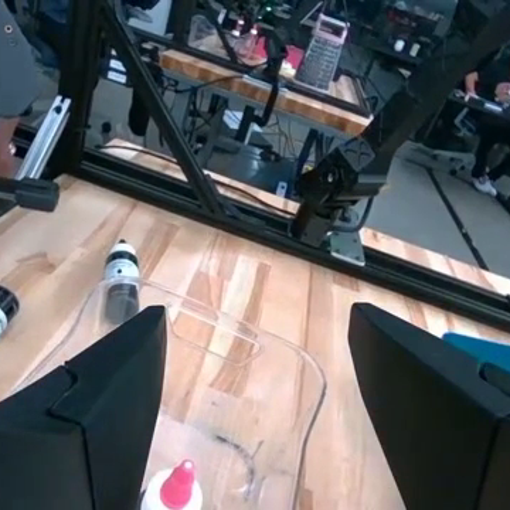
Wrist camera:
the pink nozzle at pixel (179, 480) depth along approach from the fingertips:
6.2 centimetres
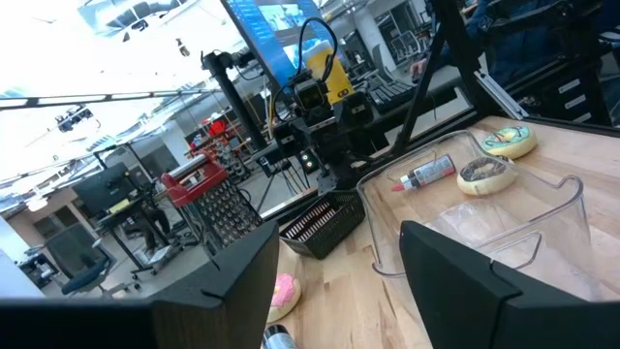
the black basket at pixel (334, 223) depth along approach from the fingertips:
39.4 centimetres
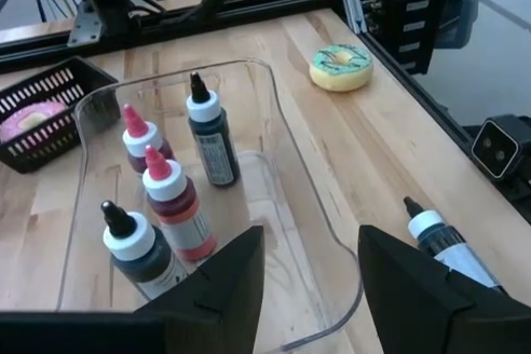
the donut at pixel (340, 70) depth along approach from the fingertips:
35.8 centimetres
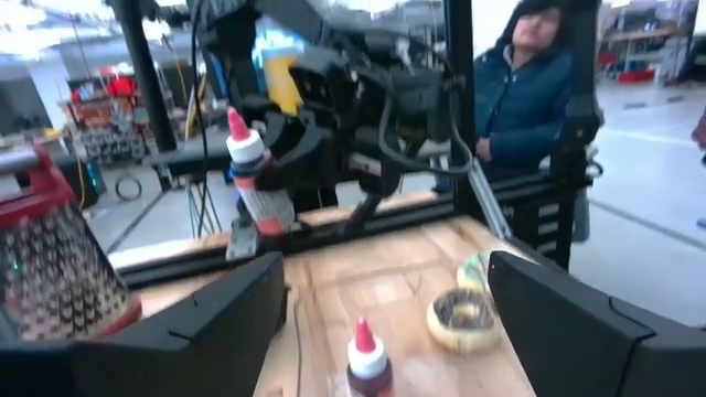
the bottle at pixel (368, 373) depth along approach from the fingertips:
10.0 centimetres
